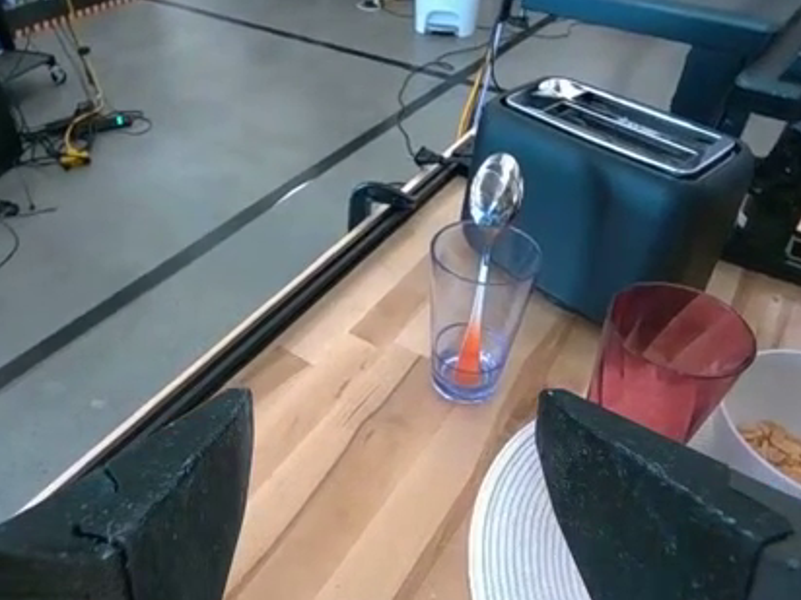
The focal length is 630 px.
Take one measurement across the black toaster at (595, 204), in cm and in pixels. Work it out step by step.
Actual size ≈ 20.8 cm
Edges: (559, 303), (634, 101)
Size in the image = √((634 − 559)² + (303 − 101)²) = 215 px
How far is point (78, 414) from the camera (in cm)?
159.9
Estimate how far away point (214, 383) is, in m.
0.572
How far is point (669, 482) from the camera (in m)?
0.070
